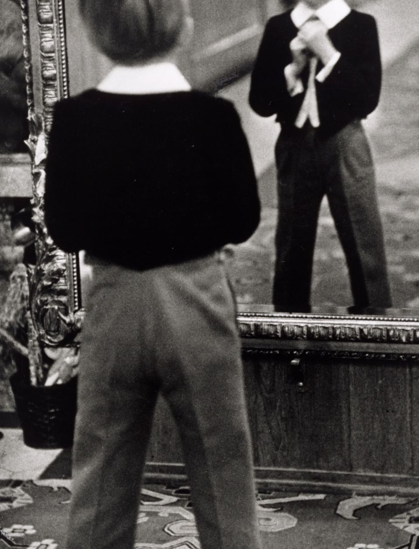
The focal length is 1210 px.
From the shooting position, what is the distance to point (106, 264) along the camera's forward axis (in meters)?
2.59

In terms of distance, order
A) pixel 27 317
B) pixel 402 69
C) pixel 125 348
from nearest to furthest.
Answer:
1. pixel 125 348
2. pixel 402 69
3. pixel 27 317

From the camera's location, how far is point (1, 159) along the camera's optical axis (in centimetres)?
408

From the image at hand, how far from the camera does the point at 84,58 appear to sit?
366 centimetres

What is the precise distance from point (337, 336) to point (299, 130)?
645 millimetres

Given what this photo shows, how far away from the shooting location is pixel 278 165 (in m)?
3.52

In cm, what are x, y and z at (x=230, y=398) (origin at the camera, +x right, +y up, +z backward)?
(5, -27, -262)

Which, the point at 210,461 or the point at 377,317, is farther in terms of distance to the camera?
the point at 377,317

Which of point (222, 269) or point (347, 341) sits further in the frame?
point (347, 341)

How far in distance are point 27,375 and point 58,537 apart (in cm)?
85

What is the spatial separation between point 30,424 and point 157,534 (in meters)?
0.77

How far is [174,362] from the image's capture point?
102 inches

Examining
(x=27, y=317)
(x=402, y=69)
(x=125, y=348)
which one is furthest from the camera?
(x=27, y=317)

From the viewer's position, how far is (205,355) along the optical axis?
2.58m

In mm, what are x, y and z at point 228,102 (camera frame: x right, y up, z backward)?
(40, 365, -2562)

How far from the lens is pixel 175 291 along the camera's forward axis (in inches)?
101

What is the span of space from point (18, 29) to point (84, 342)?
64.1 inches

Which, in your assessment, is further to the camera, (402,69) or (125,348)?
(402,69)

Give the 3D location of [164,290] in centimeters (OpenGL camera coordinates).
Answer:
(-10, -3, -255)

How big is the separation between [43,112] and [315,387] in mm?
1209

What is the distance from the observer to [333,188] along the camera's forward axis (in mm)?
3550

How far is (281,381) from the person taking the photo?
381 cm

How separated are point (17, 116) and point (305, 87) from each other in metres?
1.08
